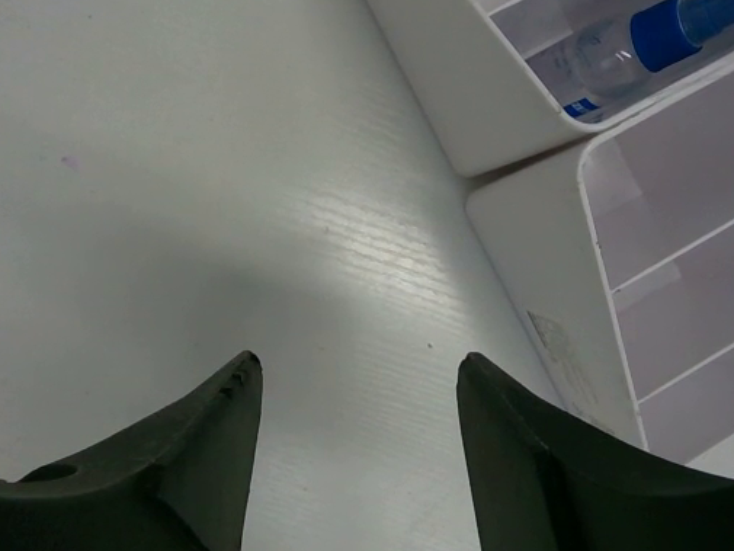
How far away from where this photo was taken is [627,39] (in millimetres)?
209

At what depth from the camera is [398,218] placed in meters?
0.29

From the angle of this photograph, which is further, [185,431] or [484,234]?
[484,234]

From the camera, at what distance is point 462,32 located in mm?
197

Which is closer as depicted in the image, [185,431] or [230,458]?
[185,431]

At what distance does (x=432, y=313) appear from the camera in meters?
0.29

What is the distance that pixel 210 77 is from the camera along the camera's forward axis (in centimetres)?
27.9

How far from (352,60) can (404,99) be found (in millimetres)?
33

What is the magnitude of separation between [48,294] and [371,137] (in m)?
0.18

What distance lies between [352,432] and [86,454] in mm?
220

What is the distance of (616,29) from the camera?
0.697ft

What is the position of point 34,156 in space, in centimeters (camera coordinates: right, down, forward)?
(-16.0, -5.7, 27.2)

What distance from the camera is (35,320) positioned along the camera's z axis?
0.902 feet

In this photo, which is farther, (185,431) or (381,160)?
(381,160)

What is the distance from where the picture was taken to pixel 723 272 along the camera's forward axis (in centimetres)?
26.9

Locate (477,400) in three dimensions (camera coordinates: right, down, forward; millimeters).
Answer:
(24, 27, 122)

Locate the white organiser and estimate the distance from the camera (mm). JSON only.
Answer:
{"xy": [433, 57], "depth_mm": 237}

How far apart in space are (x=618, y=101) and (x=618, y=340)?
0.308 ft
